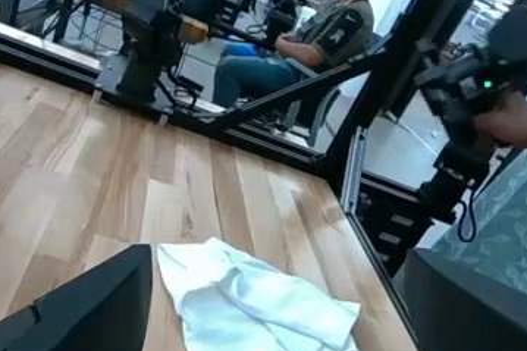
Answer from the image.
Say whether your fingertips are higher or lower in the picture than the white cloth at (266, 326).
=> higher
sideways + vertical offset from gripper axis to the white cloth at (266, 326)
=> right 2 centimetres; down 20 centimetres
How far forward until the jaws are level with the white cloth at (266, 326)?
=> 26 centimetres
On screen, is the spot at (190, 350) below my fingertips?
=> yes
